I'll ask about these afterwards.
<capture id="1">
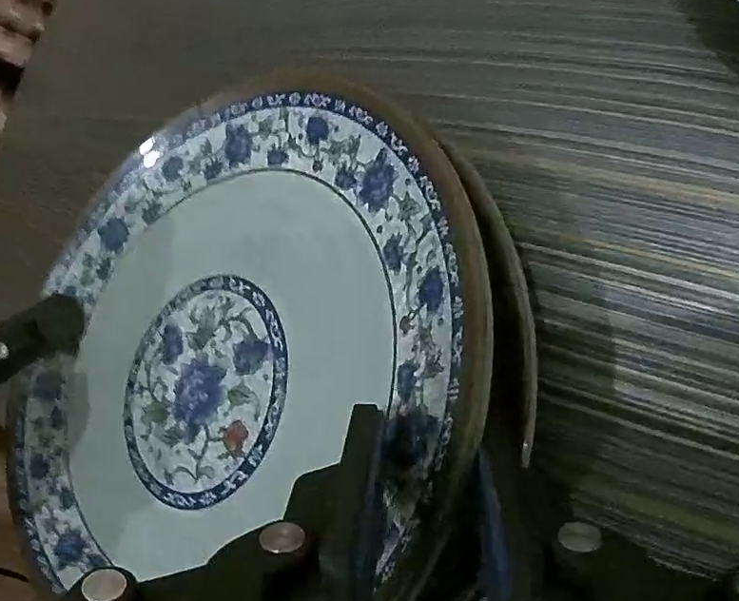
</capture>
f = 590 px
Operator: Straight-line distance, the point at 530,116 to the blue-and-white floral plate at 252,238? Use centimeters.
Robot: 9.3 cm.
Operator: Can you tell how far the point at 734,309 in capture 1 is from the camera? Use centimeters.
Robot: 12.0 cm.
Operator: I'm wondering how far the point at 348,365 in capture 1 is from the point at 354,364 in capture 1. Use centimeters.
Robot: 0.2 cm.
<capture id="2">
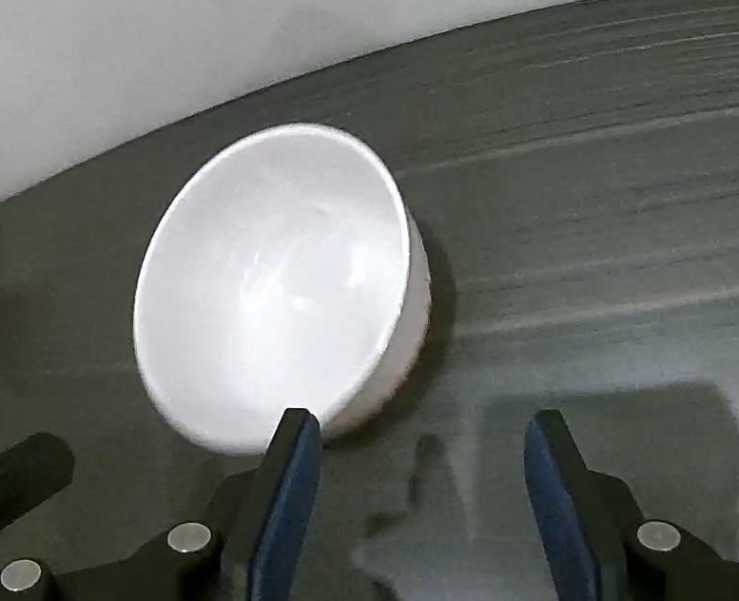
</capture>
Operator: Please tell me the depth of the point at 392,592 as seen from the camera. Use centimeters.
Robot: 20.1 cm.
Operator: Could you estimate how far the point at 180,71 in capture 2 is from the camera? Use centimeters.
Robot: 29.5 cm.
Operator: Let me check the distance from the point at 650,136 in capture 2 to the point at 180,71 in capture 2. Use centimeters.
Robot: 24.1 cm.
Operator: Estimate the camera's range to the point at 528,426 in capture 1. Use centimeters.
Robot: 12.5 cm.
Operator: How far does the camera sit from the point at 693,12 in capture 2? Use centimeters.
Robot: 21.0 cm.
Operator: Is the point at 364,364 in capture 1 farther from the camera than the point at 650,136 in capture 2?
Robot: No.
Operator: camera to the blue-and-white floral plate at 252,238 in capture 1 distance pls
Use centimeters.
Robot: 18.5 cm.
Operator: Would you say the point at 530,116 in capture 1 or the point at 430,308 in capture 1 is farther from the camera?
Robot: The point at 530,116 in capture 1.
